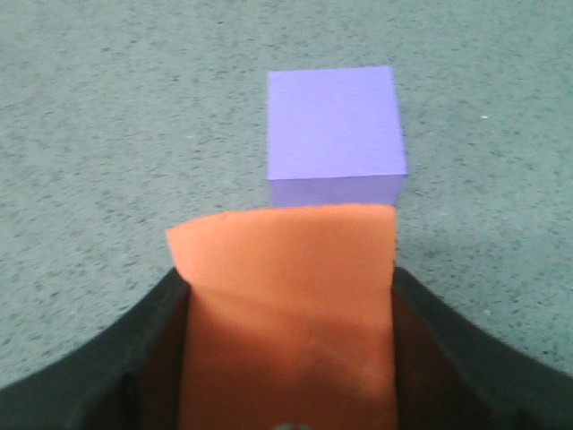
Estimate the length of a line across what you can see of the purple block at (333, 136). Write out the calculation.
True size ≈ 6.0 cm
Endpoints: (268, 138), (401, 134)
Apparent size = sqrt((401 - 268)^2 + (138 - 134)^2) = 133 px
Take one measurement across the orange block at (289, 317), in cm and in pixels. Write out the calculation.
True size ≈ 4.8 cm
Endpoints: (189, 318), (391, 316)
Apparent size = sqrt((391 - 189)^2 + (318 - 316)^2) = 202 px
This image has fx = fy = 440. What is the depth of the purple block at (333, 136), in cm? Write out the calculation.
Depth = focal length * true size / apparent size = 440 * 6.0 / 133 = 19.8 cm
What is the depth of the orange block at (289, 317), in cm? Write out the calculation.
Depth = focal length * true size / apparent size = 440 * 4.8 / 202 = 10.5 cm
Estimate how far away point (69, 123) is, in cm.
28.4
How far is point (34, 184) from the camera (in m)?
0.264
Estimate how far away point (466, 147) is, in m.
0.263
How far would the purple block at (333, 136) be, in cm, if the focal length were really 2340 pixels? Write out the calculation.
Depth = focal length * true size / apparent size = 2340 * 6.0 / 133 = 105.6 cm
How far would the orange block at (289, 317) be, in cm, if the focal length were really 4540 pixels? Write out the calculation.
Depth = focal length * true size / apparent size = 4540 * 4.8 / 202 = 107.9 cm
